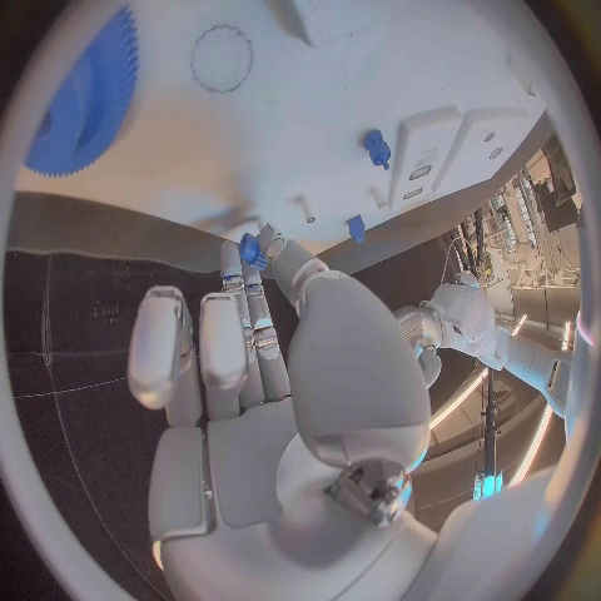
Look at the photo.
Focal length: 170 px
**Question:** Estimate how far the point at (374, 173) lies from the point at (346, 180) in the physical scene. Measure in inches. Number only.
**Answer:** 1.2

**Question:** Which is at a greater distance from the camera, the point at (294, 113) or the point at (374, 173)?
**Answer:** point at (374, 173)

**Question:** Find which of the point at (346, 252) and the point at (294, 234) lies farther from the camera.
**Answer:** point at (346, 252)

